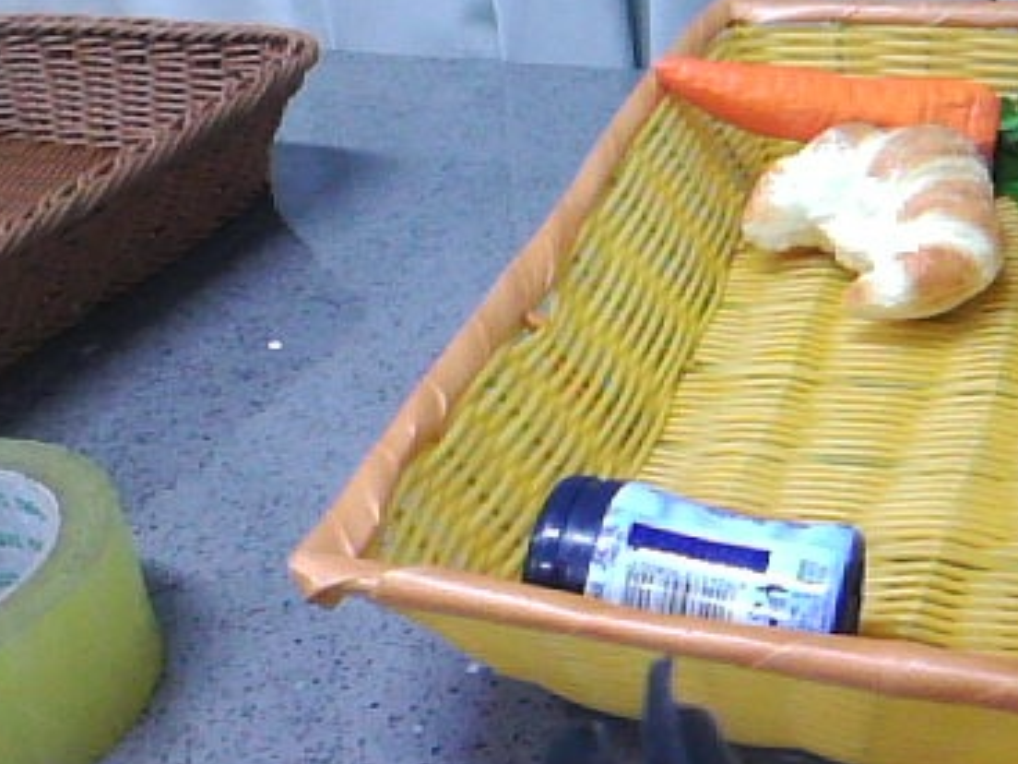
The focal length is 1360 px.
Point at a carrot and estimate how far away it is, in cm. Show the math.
Pixel: (781, 101)
Edges: (668, 90), (996, 119)
Size in the image = sqrt((996 - 668)^2 + (119 - 90)^2) = 329 px
Actual size: about 13.0 cm
Distance from the camera = focal length * actual size / size in the image = 1360 * 13.0 / 329 = 53.7 cm
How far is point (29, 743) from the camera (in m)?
0.336
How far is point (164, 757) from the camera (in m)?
0.355
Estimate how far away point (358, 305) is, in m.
0.557
